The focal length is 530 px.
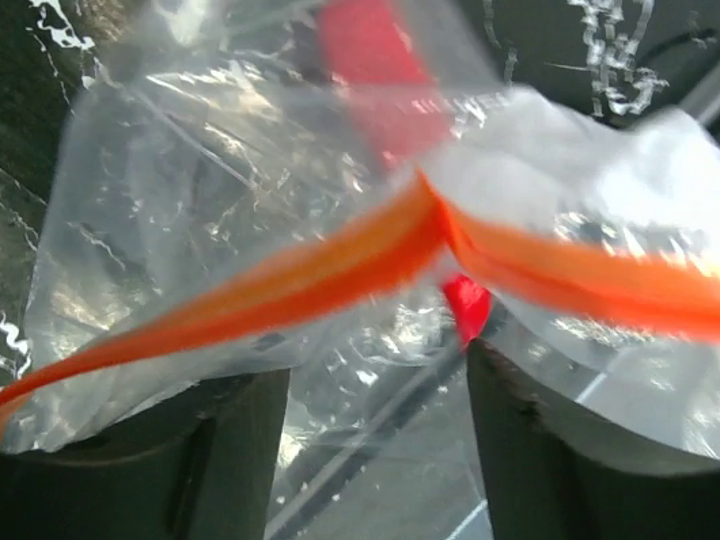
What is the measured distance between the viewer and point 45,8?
0.514 feet

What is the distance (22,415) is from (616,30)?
31.8 cm

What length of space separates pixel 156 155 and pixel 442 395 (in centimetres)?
20.5

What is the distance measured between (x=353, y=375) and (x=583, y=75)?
19.4 cm

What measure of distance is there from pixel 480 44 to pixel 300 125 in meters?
0.090

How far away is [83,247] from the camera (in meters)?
0.186

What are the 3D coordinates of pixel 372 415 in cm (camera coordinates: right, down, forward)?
(0.7, 8.0, 29.1)

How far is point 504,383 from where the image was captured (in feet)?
0.338

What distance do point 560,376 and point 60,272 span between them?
30.5 centimetres

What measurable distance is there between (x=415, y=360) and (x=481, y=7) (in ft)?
0.578

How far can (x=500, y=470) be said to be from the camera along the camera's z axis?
10.4cm

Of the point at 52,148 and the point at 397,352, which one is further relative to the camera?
the point at 397,352

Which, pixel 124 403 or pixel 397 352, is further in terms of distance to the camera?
pixel 397 352

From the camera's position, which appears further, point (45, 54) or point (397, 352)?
point (397, 352)

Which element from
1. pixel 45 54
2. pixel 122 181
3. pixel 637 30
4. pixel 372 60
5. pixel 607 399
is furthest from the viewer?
pixel 607 399

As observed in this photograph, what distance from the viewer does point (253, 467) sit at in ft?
0.354

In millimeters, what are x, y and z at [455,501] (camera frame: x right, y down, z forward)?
(66, 158, 356)

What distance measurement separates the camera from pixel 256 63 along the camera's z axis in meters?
0.189

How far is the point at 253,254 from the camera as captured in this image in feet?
0.710

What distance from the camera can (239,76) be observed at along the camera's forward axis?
0.189 m

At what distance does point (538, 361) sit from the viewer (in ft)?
1.113

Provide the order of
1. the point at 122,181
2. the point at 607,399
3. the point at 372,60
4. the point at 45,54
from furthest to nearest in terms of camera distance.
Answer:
1. the point at 607,399
2. the point at 372,60
3. the point at 122,181
4. the point at 45,54

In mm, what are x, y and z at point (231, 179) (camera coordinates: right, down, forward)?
(-48, -34, 201)
